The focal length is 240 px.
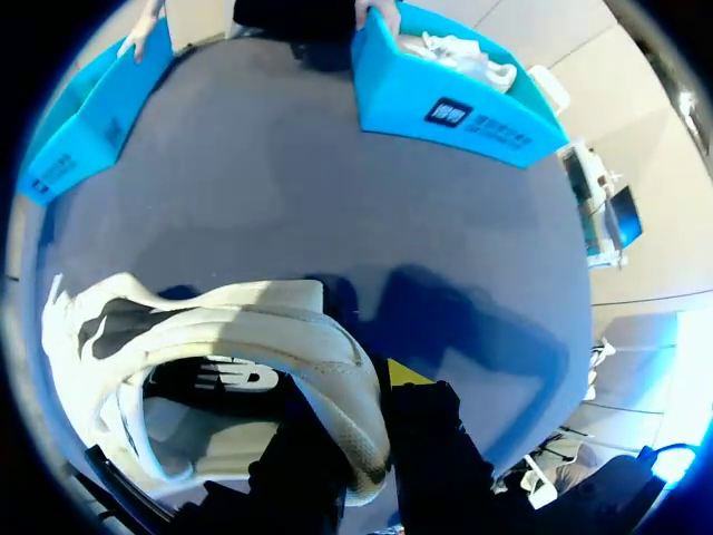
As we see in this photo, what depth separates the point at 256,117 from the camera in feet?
0.80

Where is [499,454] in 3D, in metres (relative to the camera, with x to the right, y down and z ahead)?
(0.243, 0.344, 0.299)

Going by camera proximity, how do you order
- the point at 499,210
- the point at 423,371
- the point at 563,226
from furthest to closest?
the point at 563,226
the point at 499,210
the point at 423,371

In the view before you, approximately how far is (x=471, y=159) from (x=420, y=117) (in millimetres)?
137

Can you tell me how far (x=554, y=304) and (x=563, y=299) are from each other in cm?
5.1

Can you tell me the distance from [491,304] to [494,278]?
0.135ft

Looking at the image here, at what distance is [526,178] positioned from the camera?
1.310 feet

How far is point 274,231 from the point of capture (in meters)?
0.24

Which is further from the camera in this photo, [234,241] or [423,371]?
[423,371]

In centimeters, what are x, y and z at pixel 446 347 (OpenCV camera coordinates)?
(9.6, 9.5, 28.5)

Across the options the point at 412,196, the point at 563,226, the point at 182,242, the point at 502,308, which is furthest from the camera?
the point at 563,226

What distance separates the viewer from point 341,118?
0.919 ft

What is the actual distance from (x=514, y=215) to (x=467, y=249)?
150 mm

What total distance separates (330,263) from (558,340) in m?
0.49

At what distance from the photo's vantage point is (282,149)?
250 millimetres

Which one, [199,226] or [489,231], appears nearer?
[199,226]

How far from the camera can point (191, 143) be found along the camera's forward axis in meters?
0.21

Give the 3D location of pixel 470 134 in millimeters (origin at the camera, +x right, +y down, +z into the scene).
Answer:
(153, -219, 296)

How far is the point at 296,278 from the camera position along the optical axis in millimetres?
240

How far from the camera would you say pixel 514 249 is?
0.35m

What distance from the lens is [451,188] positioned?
32.0 centimetres

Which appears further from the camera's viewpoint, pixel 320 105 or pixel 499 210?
pixel 499 210

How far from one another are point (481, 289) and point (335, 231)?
0.22m
